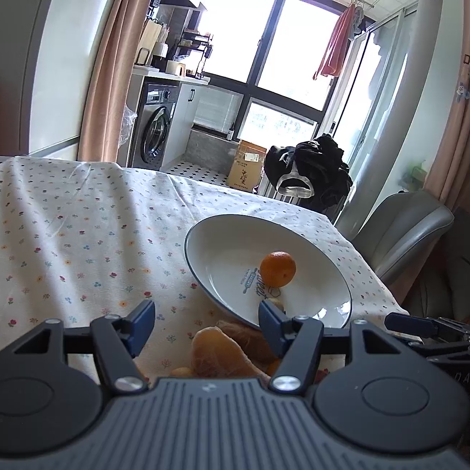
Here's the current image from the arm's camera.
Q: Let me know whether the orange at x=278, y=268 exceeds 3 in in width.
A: no
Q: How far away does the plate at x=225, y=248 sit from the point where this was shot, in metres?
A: 0.339 m
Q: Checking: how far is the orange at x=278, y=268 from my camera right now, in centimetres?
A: 30.2 cm
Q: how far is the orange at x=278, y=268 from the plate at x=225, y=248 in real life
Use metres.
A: 0.073 m
